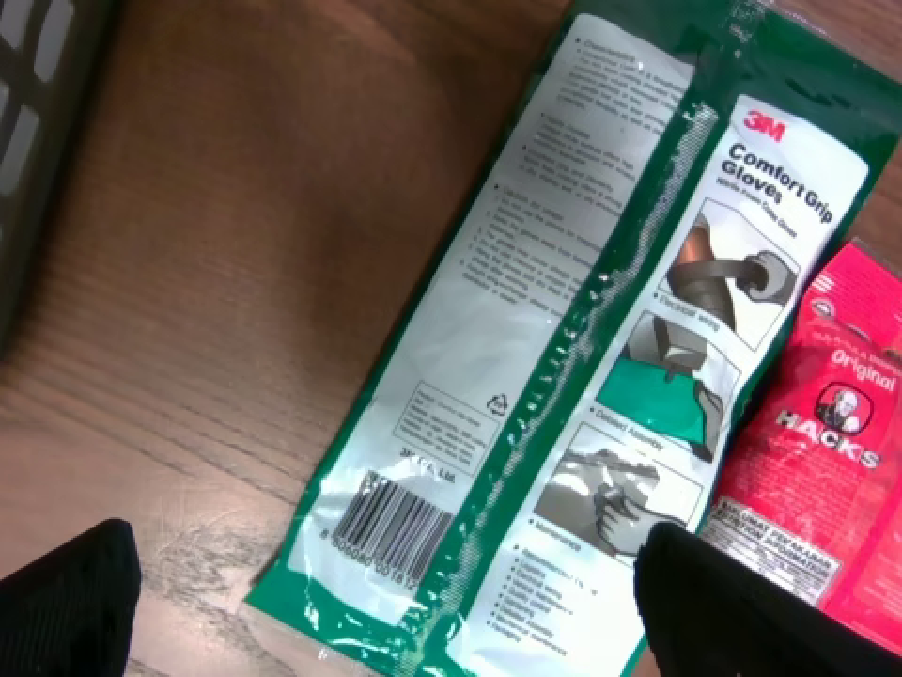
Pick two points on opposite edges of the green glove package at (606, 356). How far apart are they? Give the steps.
Physical span ≈ 12.8 cm
Edge pixels: (434, 263), (733, 426)
Span in the image = √((733 − 434)² + (426 − 263)²) = 341 px
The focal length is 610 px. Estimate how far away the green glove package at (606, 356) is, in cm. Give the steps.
Depth = focal length × physical span / span in the image = 610 × 12.8 / 341 = 22.9 cm
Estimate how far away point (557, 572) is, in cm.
22.5
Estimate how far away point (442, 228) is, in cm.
24.2
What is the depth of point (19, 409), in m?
0.232
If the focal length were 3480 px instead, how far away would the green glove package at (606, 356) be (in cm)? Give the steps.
Depth = focal length × physical span / span in the image = 3480 × 12.8 / 341 = 130.6 cm
